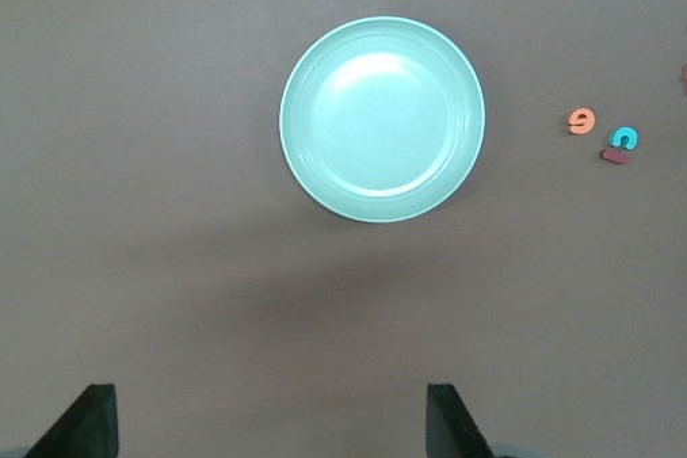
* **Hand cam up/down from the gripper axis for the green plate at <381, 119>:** up
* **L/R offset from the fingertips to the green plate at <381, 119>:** 8.5 cm to the right
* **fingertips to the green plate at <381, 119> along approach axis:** 37.2 cm
